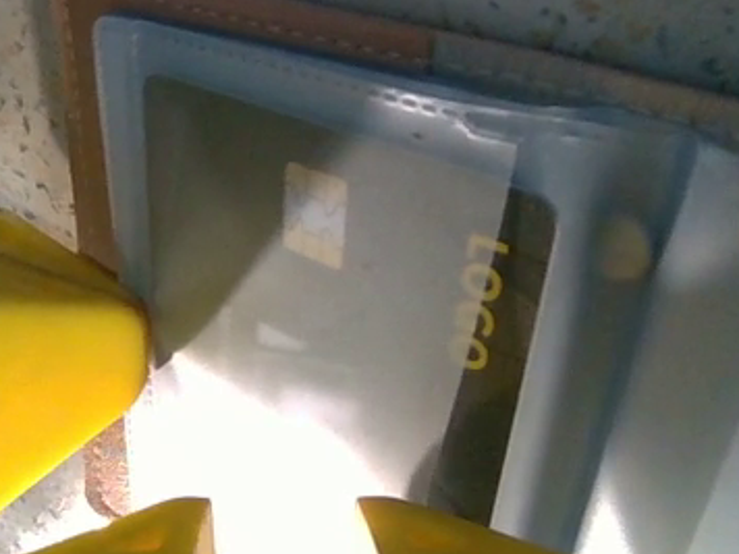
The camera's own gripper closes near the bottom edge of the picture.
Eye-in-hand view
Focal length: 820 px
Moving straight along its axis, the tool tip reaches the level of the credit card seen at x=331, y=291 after 12 mm.
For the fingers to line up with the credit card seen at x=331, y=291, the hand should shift 5 mm right.
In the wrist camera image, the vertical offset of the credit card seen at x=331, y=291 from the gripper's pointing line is 26 mm up.
